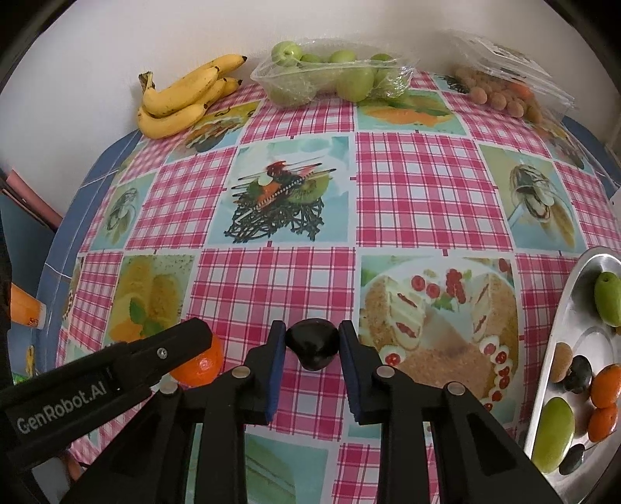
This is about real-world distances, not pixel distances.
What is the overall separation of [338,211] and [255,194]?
7.4 cm

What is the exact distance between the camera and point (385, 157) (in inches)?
7.03

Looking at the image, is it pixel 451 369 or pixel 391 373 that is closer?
pixel 391 373

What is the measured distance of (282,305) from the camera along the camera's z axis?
14.9cm

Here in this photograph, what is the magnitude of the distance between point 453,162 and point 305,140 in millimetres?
138

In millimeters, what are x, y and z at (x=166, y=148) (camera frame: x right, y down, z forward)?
(-214, -177, 277)

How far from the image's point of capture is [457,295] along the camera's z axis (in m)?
0.127

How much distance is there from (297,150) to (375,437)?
0.759 ft

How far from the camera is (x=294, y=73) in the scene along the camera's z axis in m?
0.183

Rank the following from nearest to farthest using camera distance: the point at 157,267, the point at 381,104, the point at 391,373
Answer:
the point at 391,373, the point at 157,267, the point at 381,104

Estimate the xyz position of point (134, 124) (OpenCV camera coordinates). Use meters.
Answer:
(-0.417, -0.338, 0.375)

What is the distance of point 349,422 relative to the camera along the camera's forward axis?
11.3 centimetres

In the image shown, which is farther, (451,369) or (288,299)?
(288,299)

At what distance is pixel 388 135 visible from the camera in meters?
0.188

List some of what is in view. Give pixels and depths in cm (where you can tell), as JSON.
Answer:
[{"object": "bananas", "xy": [183, 99], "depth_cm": 24.8}, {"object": "metal tray", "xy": [559, 333]}, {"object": "dark fruit", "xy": [311, 343], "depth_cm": 10.6}]

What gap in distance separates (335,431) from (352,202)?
0.501ft

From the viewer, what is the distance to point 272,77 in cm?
18.7

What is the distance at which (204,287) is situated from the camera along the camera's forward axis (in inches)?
6.57
